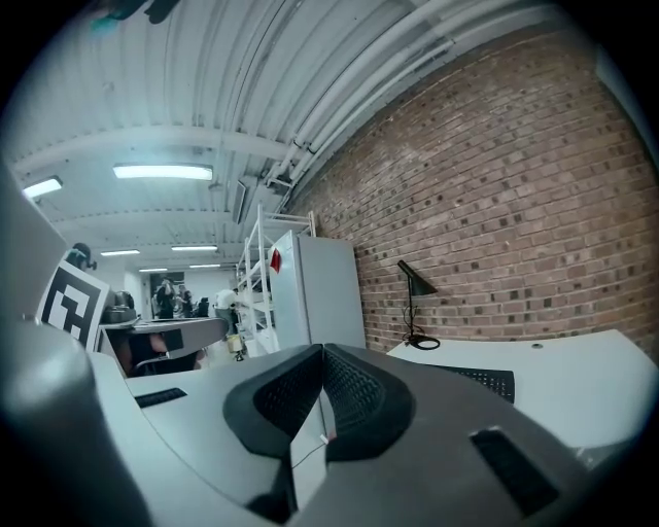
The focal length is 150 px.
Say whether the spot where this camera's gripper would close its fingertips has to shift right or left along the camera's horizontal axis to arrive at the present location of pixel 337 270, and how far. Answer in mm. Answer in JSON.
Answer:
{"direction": "right", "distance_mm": 75}

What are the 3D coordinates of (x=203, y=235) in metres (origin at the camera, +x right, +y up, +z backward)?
(-3.281, 0.788, -3.460)

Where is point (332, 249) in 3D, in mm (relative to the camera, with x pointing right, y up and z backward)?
(32, 108, -1091)

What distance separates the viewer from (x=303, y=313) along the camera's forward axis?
87.8cm

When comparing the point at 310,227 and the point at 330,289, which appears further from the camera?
the point at 310,227

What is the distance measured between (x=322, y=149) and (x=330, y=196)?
1.556ft

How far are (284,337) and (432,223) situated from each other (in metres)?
1.243

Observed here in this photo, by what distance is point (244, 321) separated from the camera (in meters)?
2.338

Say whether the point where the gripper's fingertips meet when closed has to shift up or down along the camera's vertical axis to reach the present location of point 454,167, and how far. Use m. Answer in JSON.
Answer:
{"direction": "up", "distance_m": 0.604}

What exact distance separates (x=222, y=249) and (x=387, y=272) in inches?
182.79

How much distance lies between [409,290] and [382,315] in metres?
0.330

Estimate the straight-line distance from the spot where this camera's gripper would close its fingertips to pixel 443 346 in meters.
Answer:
0.926

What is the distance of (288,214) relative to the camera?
7.968ft

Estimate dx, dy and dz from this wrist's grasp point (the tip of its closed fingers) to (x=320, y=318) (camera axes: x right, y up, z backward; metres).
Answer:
(-0.035, -0.281, -0.834)

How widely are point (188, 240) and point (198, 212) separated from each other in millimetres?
1725

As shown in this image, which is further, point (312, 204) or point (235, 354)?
point (235, 354)

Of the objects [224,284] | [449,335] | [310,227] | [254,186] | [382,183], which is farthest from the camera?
[224,284]

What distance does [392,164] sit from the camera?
965 millimetres

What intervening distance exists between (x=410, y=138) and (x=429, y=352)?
52.38 inches

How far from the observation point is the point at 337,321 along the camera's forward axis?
3.315 ft

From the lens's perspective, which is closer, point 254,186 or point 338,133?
point 338,133

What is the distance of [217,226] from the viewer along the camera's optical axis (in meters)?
3.204

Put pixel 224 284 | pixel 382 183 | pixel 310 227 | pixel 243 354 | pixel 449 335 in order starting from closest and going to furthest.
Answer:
pixel 449 335
pixel 382 183
pixel 310 227
pixel 243 354
pixel 224 284

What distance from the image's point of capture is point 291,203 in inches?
91.91

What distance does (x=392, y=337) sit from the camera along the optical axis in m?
1.022

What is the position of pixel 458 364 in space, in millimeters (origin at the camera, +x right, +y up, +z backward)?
(560, -427, -479)

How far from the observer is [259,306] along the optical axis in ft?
5.120
